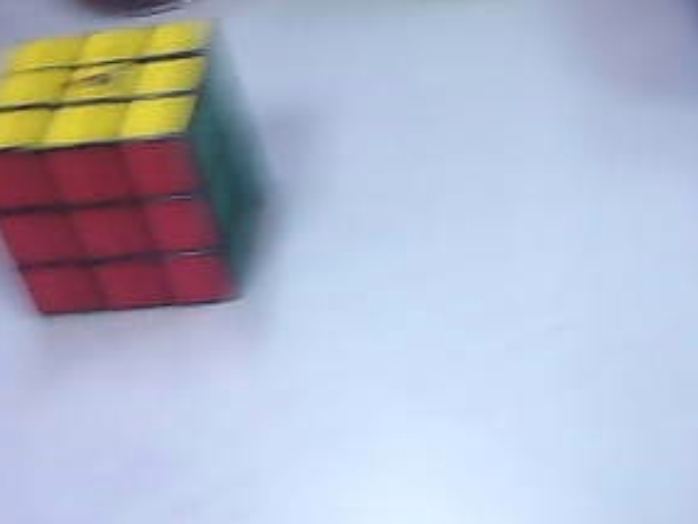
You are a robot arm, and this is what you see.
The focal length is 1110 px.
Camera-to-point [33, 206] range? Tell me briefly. Around 30.2 cm.
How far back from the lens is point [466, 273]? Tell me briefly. That's 31.1 cm.
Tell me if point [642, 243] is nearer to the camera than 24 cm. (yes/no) no
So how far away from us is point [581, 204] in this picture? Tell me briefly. Around 32.4 cm.
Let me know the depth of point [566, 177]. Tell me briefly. Point [566, 177] sits about 33.5 cm away.
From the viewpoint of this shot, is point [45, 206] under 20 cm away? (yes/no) no
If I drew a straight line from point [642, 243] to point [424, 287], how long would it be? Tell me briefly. Around 6.3 cm, point to point.
